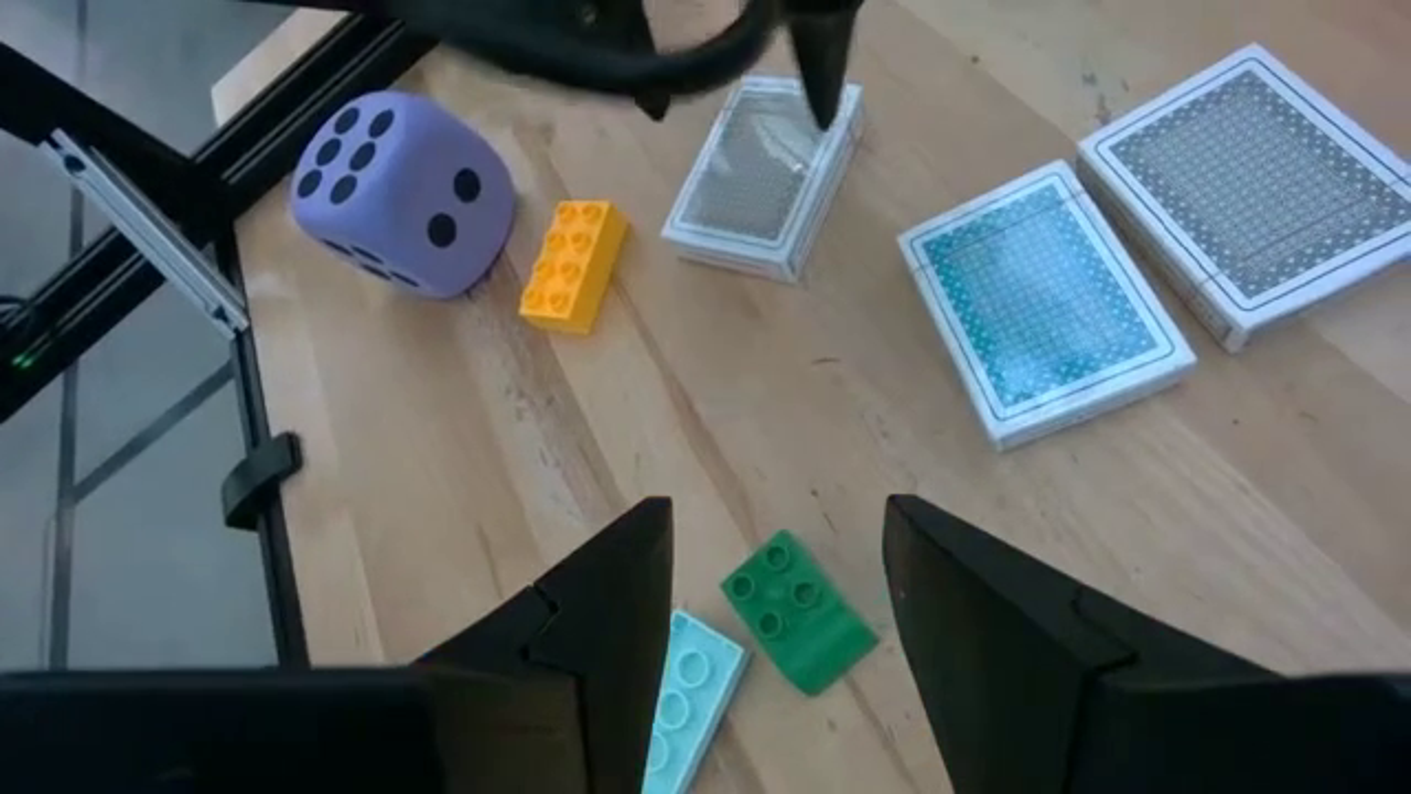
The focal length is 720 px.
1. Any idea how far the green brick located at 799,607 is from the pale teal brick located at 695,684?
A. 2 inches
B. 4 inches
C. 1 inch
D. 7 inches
A.
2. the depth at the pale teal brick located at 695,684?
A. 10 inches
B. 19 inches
A.
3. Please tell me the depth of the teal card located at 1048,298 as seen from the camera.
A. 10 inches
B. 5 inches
A.
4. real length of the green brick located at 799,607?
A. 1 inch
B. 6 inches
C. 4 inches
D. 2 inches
D.
